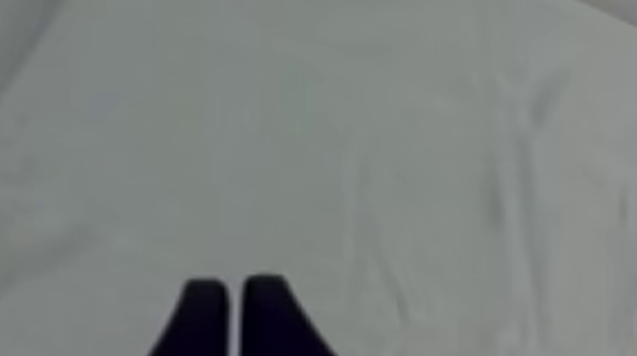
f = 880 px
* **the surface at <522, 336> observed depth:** 37.9 centimeters
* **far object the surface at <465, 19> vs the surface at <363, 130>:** the surface at <465, 19>
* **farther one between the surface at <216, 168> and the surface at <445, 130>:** the surface at <445, 130>
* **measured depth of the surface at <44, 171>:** 35.0 centimeters
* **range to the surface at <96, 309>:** 31.7 centimeters
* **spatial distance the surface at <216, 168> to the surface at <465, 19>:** 23.3 centimeters
